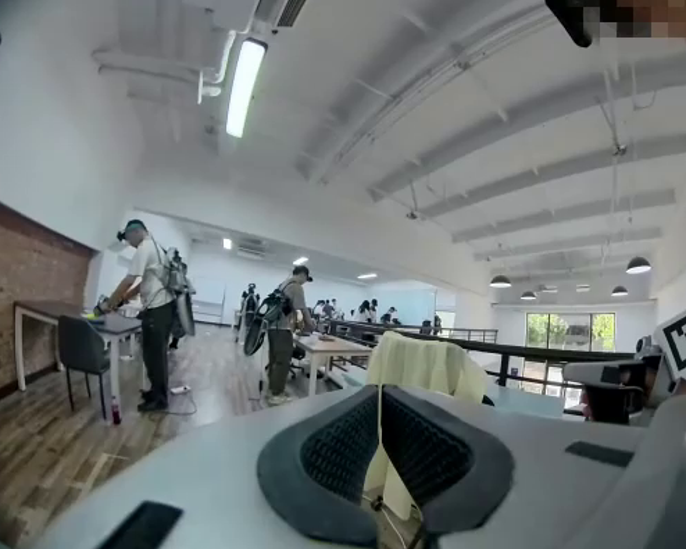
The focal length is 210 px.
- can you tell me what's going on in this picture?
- a wide-angle view of a bright, white-ceilinged workspace where people wearing caps and backpack-like gear stand working at tables, with dark gripper fingers in the foreground.
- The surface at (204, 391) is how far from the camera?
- The estimated depth of the surface at (204, 391) from the camera is 2.25 meters.
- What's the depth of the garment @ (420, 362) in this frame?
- From the viewpoint of this photo, the garment @ (420, 362) is 0.55 meters away.
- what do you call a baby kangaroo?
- a joey
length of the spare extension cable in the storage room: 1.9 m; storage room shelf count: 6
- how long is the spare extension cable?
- the spare extension cable is 1.9 m long.
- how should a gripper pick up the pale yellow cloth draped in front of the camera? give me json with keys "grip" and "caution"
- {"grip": "pinch a loose fold near the top and lift slowly", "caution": "make sure it doesn't snag on whatever it's draped over"}
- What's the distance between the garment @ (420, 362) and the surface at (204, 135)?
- The garment @ (420, 362) and the surface at (204, 135) are 3.83 meters apart.
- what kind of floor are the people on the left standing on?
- wood-look plank flooring
